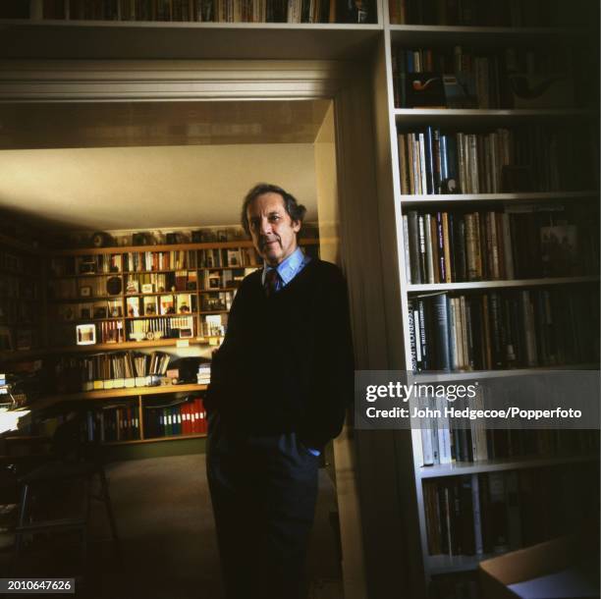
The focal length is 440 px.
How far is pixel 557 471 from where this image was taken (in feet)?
4.79

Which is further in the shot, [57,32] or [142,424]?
[142,424]

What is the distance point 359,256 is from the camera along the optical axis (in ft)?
5.17

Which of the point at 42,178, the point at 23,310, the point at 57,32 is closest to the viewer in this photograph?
the point at 57,32

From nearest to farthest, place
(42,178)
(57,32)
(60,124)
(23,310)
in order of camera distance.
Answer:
(57,32) < (60,124) < (42,178) < (23,310)

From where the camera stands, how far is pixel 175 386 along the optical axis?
194 inches

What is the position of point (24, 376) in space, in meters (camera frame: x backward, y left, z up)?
(-3.84, 2.44, -0.68)

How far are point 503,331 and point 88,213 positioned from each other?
435 centimetres

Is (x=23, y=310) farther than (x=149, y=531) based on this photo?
Yes

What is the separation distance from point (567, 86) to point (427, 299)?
0.85m

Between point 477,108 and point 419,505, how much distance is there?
52.2 inches

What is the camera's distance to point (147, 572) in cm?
245

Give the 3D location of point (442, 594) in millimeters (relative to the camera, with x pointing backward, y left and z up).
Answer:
(-1365, -445, -925)

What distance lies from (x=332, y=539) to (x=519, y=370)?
1903 millimetres

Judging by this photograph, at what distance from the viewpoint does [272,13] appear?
1.41 metres

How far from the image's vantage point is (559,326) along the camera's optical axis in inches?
58.0

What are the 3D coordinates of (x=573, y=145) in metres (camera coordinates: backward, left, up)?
(-1.47, -0.92, 0.52)

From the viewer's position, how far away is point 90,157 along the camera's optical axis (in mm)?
3135

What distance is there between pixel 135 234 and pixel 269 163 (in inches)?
102

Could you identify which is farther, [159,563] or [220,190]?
[220,190]

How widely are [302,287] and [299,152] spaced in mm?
2100

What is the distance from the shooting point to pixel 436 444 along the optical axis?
1.44 m

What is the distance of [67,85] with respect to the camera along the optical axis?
146cm
